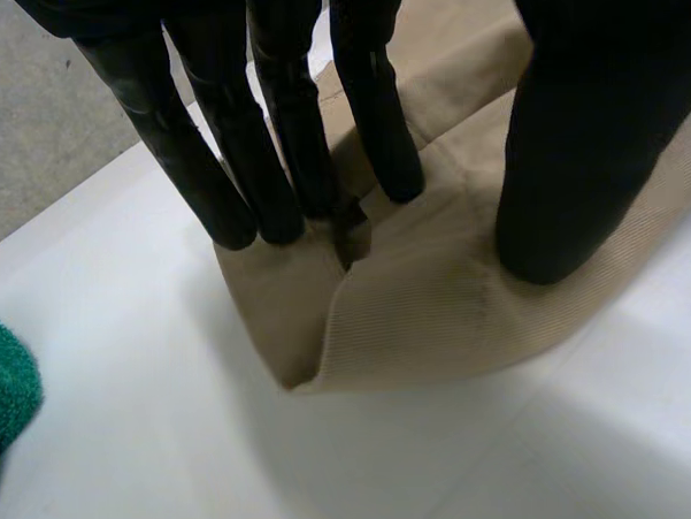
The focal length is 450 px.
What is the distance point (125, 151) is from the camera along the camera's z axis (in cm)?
50.2

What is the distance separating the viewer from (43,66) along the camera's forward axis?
0.467 meters

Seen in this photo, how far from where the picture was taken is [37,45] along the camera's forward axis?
46.0 cm

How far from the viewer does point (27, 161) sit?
48.5 centimetres

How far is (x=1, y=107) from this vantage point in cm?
46.1

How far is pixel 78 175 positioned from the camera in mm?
515

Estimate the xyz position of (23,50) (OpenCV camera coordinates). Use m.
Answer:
(-0.321, -0.209, 0.456)

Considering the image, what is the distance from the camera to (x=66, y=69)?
0.479 metres

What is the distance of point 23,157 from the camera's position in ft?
1.583

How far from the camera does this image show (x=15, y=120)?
47.0 centimetres
